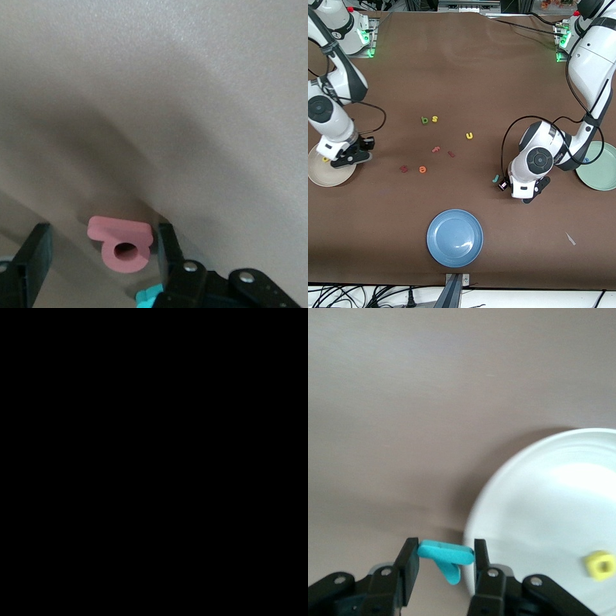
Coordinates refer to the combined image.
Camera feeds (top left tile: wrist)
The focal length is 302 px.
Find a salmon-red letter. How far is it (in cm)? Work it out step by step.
Location: (114, 229)
Edge pixels: (115, 271), (122, 220)
Size in pixels = √((122 - 115)² + (271 - 220)²) = 51 px
Physical size ≈ 2.6 cm
Distance from the camera = focal length · physical size / size in pixels = 302 · 2.6 / 51 = 15.4 cm
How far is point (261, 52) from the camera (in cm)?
13.1
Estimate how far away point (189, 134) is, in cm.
14.0
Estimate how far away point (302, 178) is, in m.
0.145
